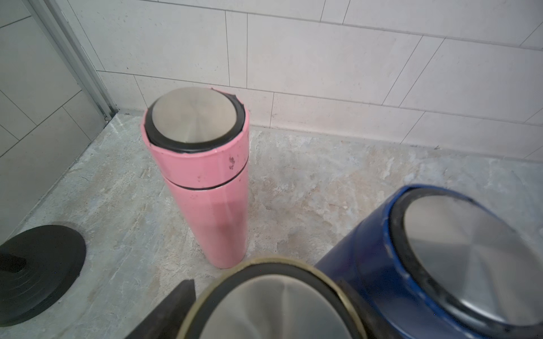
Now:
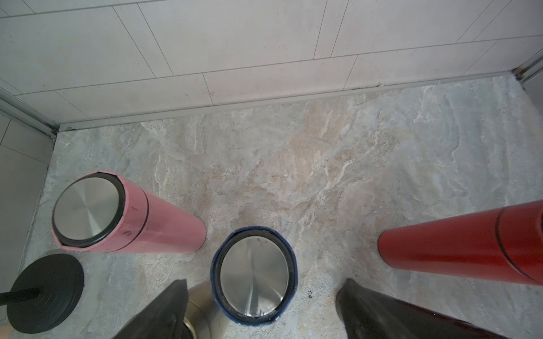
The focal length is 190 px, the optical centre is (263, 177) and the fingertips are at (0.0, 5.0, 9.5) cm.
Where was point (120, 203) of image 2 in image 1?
[237, 121]
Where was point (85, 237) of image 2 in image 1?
[187, 140]
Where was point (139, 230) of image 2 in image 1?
[237, 172]
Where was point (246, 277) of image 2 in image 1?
[453, 248]
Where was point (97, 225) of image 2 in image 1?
[204, 133]
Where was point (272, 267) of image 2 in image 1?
[499, 245]
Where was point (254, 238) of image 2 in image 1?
[448, 199]
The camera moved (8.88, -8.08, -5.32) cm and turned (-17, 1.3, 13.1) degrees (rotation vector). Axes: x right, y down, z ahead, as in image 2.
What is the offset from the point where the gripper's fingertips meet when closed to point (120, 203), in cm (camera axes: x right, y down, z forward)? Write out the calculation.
Match in image 1: (237, 121)
Lens distortion: small
Without the rotation = (237, 121) rotated by (17, -1.3, -13.1) degrees = (208, 61)
Shift in y = 61 − 203 = -142 px
Pixels from centre = 61 − 177 = -116 px
Depth = (focal length × move down − pixels from centre × move ahead) / shift = (190 × (-8.08) − (-116) × (-5.32)) / (-142) = (-1535.2 − 617.12) / (-142) = -2152.32 / (-142) = 15.2 cm
Right of the camera ≈ -11.5 cm
Down from the camera ≈ 1.9 cm
Offset = (right, down, depth) − fingertips = (-11.5, 1.9, 15.2) − (0.0, 5.0, 9.5) = (-11.5, -3.1, 5.7) cm
Is that point where the fingertips would close? no
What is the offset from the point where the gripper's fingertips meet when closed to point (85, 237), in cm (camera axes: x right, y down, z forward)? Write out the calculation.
Match in image 1: (187, 140)
Lens distortion: small
Without the rotation = (187, 140) rotated by (17, -1.3, -13.1) degrees = (160, 98)
Shift in y = 98 − 237 = -139 px
Pixels from centre = 98 − 177 = -79 px
Depth = (focal length × move down − pixels from centre × move ahead) / shift = (190 × (-8.08) − (-79) × (-5.32)) / (-139) = (-1535.2 − 420.28) / (-139) = -1955.48 / (-139) = 14.1 cm
Right of the camera ≈ -13.2 cm
Down from the camera ≈ 4.2 cm
Offset = (right, down, depth) − fingertips = (-13.2, 4.2, 14.1) − (0.0, 5.0, 9.5) = (-13.2, -0.8, 4.6) cm
Is that point where the fingertips would close? no
